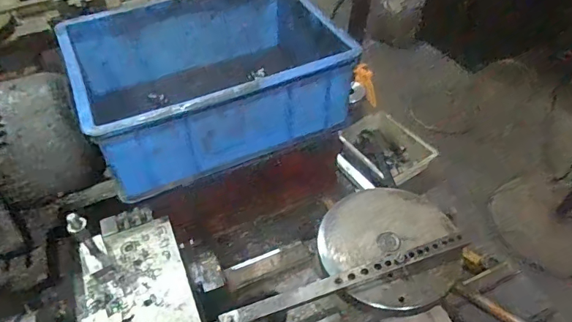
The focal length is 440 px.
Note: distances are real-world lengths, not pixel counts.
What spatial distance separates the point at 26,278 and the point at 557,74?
1.661m

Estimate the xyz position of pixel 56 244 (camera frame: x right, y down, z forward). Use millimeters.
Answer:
(-376, 139, 728)

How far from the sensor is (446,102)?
1.943 meters

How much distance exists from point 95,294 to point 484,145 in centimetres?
168.2

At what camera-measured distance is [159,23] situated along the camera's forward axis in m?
0.793

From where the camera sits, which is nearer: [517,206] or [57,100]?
[57,100]

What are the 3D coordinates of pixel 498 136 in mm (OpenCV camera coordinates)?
(853, -97, 1750)

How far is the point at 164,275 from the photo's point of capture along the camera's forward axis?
1.721 ft

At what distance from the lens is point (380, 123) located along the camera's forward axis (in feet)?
3.171

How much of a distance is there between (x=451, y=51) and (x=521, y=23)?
357mm

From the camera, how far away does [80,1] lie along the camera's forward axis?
1090 millimetres

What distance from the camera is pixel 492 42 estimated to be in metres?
1.692

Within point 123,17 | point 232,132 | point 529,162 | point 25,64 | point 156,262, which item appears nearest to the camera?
point 156,262

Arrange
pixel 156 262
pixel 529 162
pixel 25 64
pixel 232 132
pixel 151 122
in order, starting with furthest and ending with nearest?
pixel 529 162 > pixel 25 64 > pixel 232 132 > pixel 151 122 > pixel 156 262

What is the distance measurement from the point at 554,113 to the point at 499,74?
25.7 cm

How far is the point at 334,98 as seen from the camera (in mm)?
703

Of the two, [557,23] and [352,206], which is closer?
[352,206]

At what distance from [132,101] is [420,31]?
151.7 centimetres

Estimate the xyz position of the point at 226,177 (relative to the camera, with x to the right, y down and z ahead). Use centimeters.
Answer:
(-10.8, 3.1, 80.3)

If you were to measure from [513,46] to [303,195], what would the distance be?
124.2 cm

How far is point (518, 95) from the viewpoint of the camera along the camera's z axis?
1.665 meters

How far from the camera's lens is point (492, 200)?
1735 millimetres
